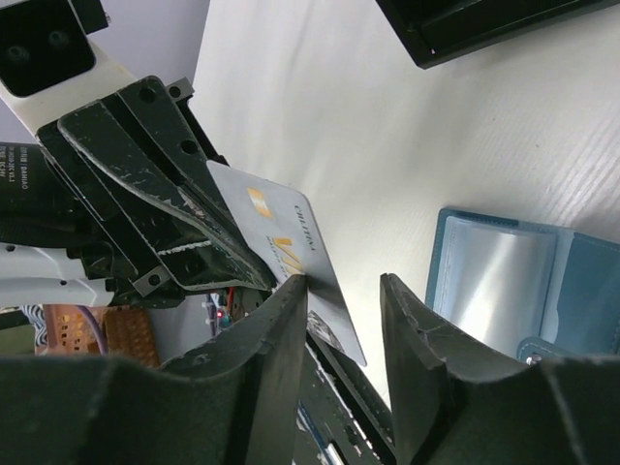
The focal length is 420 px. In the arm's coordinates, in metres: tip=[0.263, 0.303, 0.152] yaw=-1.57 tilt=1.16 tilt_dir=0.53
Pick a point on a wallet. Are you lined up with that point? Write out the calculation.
Wallet: pixel (535, 285)
Spot straight below the gripper: (513, 267)
Gap right in the image ≈ 0.010 m
Gap up in the image ≈ -0.010 m
Image right, in the arm's axes = (cos(yaw), sin(yaw)) = (cos(-1.57), sin(-1.57)) = (0.001, -1.000)
Image up, in the arm's axes = (-sin(yaw), cos(yaw)) = (1.000, 0.001)
Move = gap right * image right + gap up * image up = 0.010 * (0.001, -1.000) + (-0.010) * (1.000, 0.001) = (-0.010, -0.010) m
Target = tip + move = (0.263, 0.303) + (-0.010, -0.010) = (0.253, 0.293) m
Length of the move = sqrt((-0.010)^2 + (-0.010)^2) = 0.014 m
Lined up (within 0.02 m)? 0.014 < 0.02, so yes
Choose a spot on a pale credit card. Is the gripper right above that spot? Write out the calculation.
Pale credit card: pixel (270, 208)
Spot straight below the gripper: (513, 267)
Gap right in the image ≈ -0.006 m
Gap up in the image ≈ 0.025 m
Image right, in the arm's axes = (cos(yaw), sin(yaw)) = (cos(-1.57), sin(-1.57)) = (0.001, -1.000)
Image up, in the arm's axes = (-sin(yaw), cos(yaw)) = (1.000, 0.001)
Move = gap right * image right + gap up * image up = -0.006 * (0.001, -1.000) + 0.025 * (1.000, 0.001) = (0.025, 0.006) m
Target = tip + move = (0.263, 0.303) + (0.025, 0.006) = (0.288, 0.309) m
Length of the move = sqrt(0.025^2 + 0.006^2) = 0.026 m
Lined up (within 0.02 m)? 0.026 >= 0.02, so no
